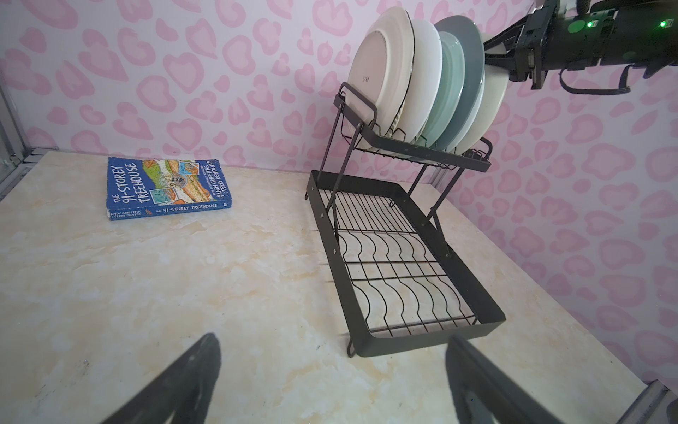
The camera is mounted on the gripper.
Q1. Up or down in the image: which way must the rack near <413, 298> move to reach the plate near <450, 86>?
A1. up

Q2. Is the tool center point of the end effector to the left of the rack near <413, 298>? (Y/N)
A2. Y

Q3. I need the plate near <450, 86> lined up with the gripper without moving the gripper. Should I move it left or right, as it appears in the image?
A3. left

